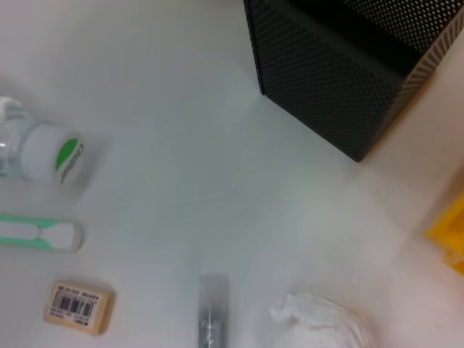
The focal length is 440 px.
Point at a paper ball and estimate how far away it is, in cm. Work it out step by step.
Position in the image: (319, 319)
Edges: (272, 320), (360, 320)
Apparent size = 360 - 272 = 88 px
Real size ≈ 4.3 cm
Distance = focal length × real size / apparent size = 440 × 4.3 / 88 = 21.5 cm
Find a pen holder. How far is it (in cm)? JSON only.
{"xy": [341, 80], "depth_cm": 17.4}
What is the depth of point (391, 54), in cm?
24.2
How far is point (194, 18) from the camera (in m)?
0.279
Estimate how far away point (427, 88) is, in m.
0.247
